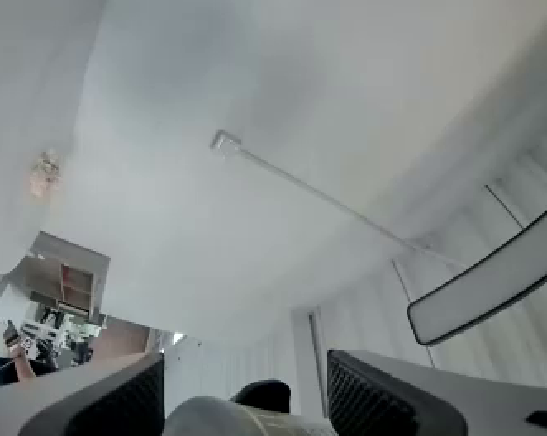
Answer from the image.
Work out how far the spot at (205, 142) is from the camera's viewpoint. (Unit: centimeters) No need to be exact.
It's roughly 106 centimeters from the lens.

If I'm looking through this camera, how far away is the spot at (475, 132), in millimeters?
I'd estimate 1192 millimeters.

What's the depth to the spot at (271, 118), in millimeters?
1038 millimeters from the camera.

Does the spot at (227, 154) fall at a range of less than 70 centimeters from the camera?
No

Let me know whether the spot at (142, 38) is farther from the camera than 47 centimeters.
Yes

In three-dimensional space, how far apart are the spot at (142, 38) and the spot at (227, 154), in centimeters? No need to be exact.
My estimate is 58 centimeters.

